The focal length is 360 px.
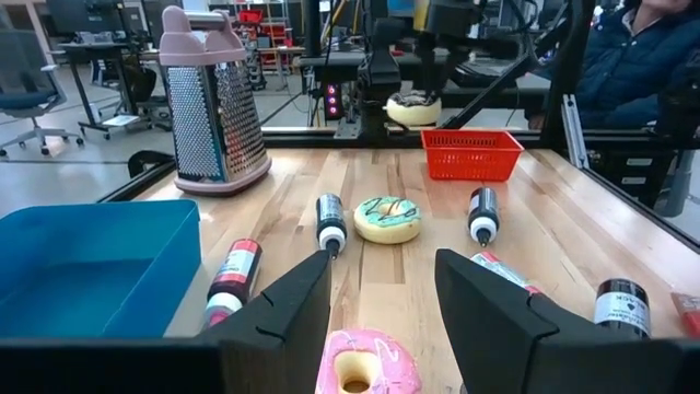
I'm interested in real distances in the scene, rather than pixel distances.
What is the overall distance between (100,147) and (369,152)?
4021mm

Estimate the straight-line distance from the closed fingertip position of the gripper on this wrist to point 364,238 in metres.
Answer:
0.308

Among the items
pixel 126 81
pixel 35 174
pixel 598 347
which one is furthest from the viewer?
pixel 126 81

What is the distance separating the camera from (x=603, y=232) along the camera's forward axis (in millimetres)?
424

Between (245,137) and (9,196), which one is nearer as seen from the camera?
(245,137)

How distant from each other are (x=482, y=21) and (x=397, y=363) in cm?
41.2

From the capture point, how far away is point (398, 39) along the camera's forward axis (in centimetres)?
47.2

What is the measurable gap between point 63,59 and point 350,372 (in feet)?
16.001

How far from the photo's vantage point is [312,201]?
51.9 cm

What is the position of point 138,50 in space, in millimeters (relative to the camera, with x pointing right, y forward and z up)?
(-2335, 3811, 1626)

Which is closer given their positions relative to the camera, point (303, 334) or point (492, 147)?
point (303, 334)

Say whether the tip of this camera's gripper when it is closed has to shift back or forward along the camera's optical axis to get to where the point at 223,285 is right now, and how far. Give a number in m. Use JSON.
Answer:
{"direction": "forward", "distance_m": 0.193}

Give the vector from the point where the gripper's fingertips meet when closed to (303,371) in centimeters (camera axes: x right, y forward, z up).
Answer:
(-2.0, -3.9, -1.5)

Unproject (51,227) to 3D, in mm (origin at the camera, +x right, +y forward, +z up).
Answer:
(-317, 368, -28)

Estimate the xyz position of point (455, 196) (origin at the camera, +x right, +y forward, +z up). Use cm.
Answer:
(15.2, 52.6, 0.6)

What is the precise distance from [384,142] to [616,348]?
2.344ft

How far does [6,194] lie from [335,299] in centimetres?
354.6

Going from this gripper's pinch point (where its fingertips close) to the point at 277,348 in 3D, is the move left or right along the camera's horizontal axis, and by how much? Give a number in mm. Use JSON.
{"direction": "left", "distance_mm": 22}

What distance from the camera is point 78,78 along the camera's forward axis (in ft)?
12.170

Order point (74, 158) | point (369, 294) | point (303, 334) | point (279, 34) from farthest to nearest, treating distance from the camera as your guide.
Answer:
1. point (279, 34)
2. point (74, 158)
3. point (369, 294)
4. point (303, 334)

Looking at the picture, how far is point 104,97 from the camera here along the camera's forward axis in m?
4.256

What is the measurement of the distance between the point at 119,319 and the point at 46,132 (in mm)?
4665

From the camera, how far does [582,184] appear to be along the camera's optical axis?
0.552 m

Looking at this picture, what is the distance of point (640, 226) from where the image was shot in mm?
435

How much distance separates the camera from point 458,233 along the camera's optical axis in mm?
430

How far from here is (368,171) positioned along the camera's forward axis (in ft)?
2.044

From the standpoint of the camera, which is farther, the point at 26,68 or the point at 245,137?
the point at 26,68
